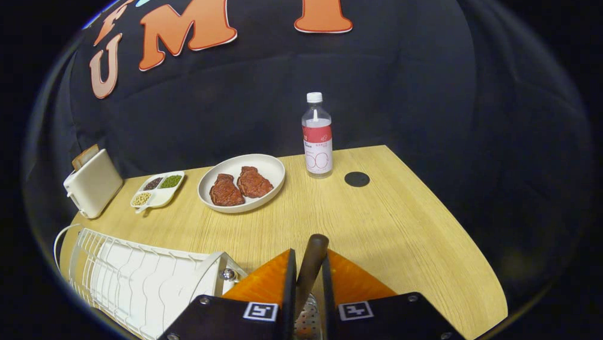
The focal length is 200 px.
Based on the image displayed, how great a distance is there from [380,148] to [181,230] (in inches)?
19.34

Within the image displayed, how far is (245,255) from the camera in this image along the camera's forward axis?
0.806ft

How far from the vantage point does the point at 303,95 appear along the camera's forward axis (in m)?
0.462

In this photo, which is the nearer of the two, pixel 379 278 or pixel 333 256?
pixel 333 256

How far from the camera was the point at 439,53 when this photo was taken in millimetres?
362

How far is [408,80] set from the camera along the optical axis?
430 mm

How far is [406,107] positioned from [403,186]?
0.975 ft

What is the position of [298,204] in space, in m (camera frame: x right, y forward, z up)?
(-0.005, 0.332, -0.067)

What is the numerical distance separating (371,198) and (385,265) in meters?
0.140

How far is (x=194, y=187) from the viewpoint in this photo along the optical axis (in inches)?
16.41

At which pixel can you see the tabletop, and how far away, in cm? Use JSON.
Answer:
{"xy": [397, 219], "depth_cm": 26.8}

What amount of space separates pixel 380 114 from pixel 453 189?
478mm

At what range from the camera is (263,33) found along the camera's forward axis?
0.361 m

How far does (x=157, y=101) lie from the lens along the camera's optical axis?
43.9cm

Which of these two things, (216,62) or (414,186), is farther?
(216,62)

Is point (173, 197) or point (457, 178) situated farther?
point (457, 178)

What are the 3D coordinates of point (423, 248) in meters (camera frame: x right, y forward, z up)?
(0.168, 0.214, -0.124)

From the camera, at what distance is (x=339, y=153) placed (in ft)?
1.544
